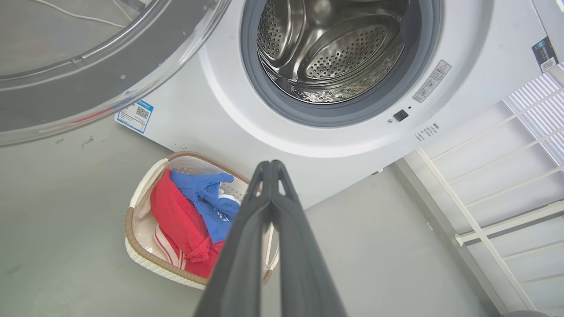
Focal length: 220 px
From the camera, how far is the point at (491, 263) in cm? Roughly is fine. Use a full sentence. The camera's distance to the point at (491, 263) comes out to 149 cm.
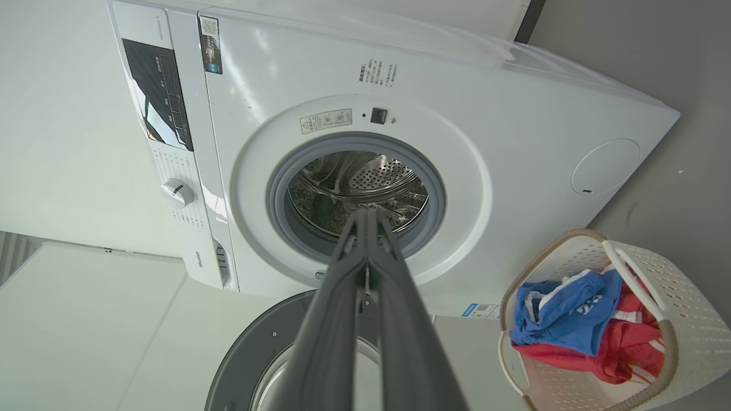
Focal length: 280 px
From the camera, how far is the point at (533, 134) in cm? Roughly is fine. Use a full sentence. The camera's distance to the point at (533, 134) comes out to 42 cm.
